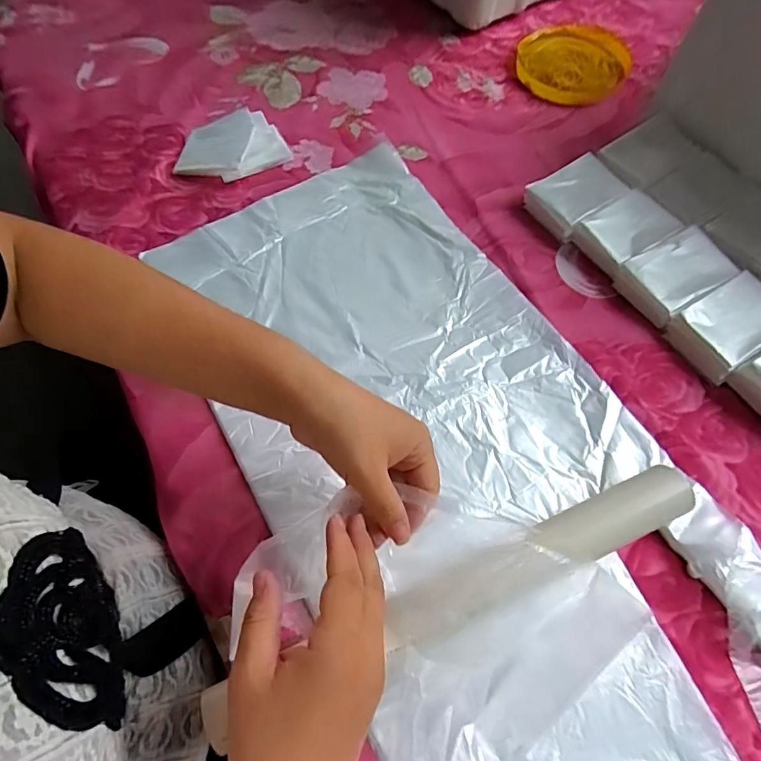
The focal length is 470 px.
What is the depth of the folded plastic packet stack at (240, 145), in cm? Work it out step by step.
Opposite edges: (173, 173), (281, 135)
Actual size: about 13.4 cm
Apparent size = sqrt((281 - 173)^2 + (173 - 135)^2) = 114 px
Depth = focal length * actual size / apparent size = 470 * 13.4 / 114 = 55.2 cm
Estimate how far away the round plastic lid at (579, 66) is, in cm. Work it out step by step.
Opposite edges: (514, 65), (631, 65)
Actual size: about 14.3 cm
Apparent size = 631 - 514 = 117 px
Depth = focal length * actual size / apparent size = 470 * 14.3 / 117 = 57.4 cm
